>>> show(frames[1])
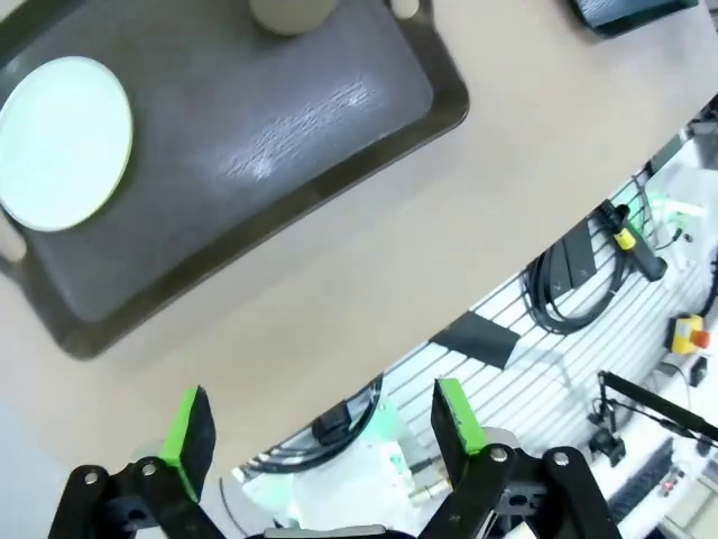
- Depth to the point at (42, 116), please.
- The range from the camera to the point at (42, 116) is 20.1 cm.
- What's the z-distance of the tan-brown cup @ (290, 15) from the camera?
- The tan-brown cup @ (290, 15) lies at roughly 26.8 cm from the camera.
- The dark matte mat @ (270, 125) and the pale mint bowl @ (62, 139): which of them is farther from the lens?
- Checking the dark matte mat @ (270, 125) against the pale mint bowl @ (62, 139), the farther from the camera turns out to be the dark matte mat.
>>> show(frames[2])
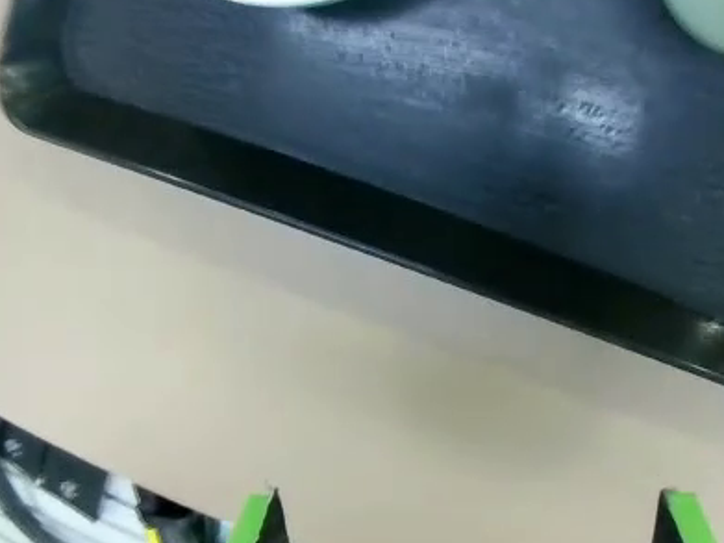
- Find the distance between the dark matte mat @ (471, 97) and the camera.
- The dark matte mat @ (471, 97) sits 23.9 cm from the camera.
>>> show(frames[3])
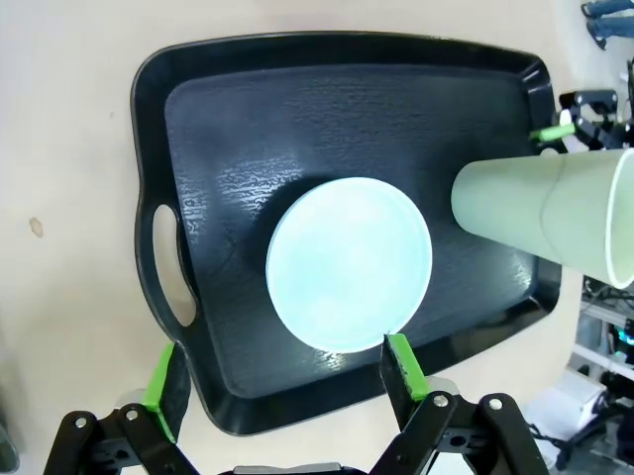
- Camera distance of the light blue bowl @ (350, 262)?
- The z-distance from the camera to the light blue bowl @ (350, 262) is 22.2 cm.
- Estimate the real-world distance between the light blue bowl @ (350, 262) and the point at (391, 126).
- The straight-line distance between the light blue bowl @ (350, 262) and the point at (391, 126) is 12.4 cm.
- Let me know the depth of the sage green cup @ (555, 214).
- Seen from the camera, the sage green cup @ (555, 214) lies at a depth of 18.7 cm.
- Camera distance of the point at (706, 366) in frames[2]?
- The depth at the point at (706, 366) in frames[2] is 22.2 cm.
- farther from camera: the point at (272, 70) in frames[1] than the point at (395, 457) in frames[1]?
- no
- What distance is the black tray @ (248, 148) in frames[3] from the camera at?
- The depth of the black tray @ (248, 148) in frames[3] is 24.3 cm.
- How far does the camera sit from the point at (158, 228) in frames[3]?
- The z-distance from the camera to the point at (158, 228) in frames[3] is 23.6 cm.
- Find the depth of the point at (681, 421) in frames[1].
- Relative to the camera, the point at (681, 421) in frames[1] sits at a depth of 39.1 cm.
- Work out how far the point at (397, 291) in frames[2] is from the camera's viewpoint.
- Judging by eye, the point at (397, 291) in frames[2] is 26.9 cm from the camera.
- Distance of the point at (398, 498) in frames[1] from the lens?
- Relative to the camera, the point at (398, 498) in frames[1] sits at a depth of 42.9 cm.
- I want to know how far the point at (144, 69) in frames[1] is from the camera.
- The distance from the camera to the point at (144, 69) in frames[1] is 25.8 cm.
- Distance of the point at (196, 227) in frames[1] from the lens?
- Looking through the camera, the point at (196, 227) in frames[1] is about 29.5 cm away.
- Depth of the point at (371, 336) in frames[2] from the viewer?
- Along the camera's viewing axis, the point at (371, 336) in frames[2] is 27.6 cm out.
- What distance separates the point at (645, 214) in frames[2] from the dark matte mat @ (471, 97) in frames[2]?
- The point at (645, 214) in frames[2] and the dark matte mat @ (471, 97) in frames[2] are 7.8 cm apart.
